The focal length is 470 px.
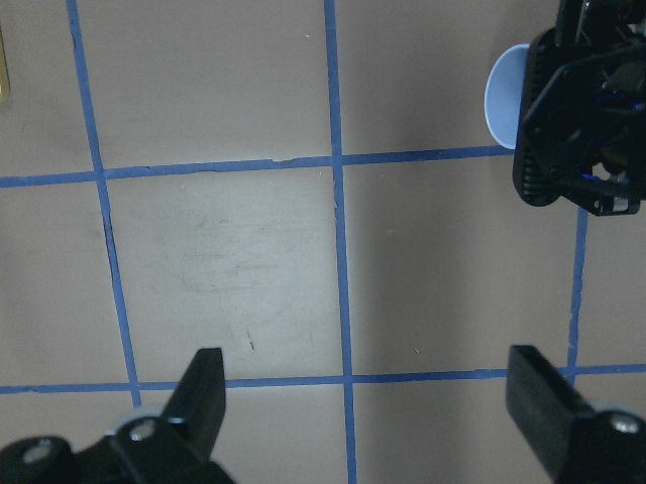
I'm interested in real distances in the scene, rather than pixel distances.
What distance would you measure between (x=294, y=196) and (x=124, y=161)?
17.3 centimetres

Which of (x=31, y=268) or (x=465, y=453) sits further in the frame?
(x=465, y=453)

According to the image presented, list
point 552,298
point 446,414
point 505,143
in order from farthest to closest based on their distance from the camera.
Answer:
point 446,414 > point 552,298 > point 505,143

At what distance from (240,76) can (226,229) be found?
15.1cm

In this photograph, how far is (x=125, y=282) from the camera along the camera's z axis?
1.645 feet

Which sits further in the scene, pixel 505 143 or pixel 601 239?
pixel 601 239

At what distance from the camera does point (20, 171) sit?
47.8 centimetres

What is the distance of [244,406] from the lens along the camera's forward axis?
53.1 cm

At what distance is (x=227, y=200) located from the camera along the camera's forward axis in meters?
0.477

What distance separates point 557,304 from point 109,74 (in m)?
0.504

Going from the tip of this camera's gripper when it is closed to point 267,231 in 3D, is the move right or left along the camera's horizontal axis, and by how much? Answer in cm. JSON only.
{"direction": "left", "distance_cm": 7.6}

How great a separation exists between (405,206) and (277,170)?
13.2cm

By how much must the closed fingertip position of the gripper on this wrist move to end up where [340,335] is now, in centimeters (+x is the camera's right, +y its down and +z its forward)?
(-0.2, 6.3, 34.8)

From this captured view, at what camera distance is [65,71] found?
454 millimetres

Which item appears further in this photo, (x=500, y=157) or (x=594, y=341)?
(x=594, y=341)

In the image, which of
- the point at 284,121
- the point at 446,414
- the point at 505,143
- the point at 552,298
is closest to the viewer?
the point at 505,143

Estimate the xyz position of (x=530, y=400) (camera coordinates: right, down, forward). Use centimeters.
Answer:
(5.3, 4.3, 12.6)

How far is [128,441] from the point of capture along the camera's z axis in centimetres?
9.5

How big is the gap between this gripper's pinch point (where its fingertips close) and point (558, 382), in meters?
0.061

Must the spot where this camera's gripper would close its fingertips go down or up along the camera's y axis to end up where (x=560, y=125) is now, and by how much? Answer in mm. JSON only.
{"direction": "up", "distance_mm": 98}

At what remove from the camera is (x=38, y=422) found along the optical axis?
1.788 feet

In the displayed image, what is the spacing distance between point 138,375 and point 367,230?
303 millimetres

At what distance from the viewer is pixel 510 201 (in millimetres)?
467

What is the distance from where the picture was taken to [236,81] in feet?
1.478

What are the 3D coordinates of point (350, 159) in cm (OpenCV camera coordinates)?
(1.9, -7.9, 46.4)

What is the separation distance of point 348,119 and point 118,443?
0.398m

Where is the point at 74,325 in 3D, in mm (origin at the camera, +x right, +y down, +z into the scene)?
(-281, 93, 515)
